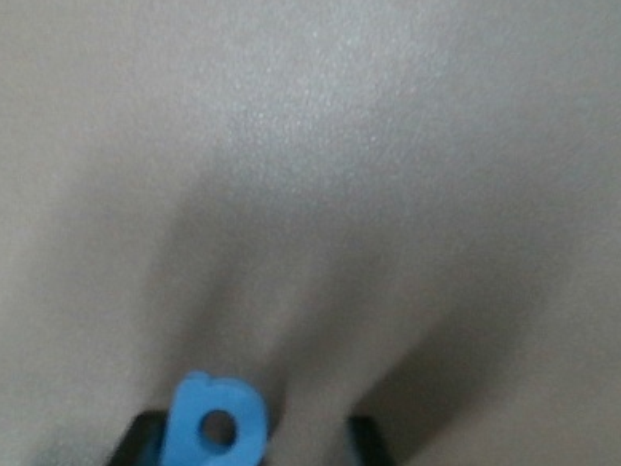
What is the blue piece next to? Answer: The blue piece is next to a dark gripper finger at the bottom of the view.
If I'm looking through this camera, how far away is the small blue letter at column 214, row 446? Measure in cm. Answer: 14.8 centimetres, roughly.
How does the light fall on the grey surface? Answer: There is a soft, bright sheen toward the top, and blurry shadows spread up from the bottom.
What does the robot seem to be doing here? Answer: It seems to be picking up, holding or placing a small blue piece with its gripper.
Could you work out the distance between the spot at column 565, row 270 and the small blue letter at column 214, row 446? Measure in cm. Answer: Straight line: 9.4 centimetres.
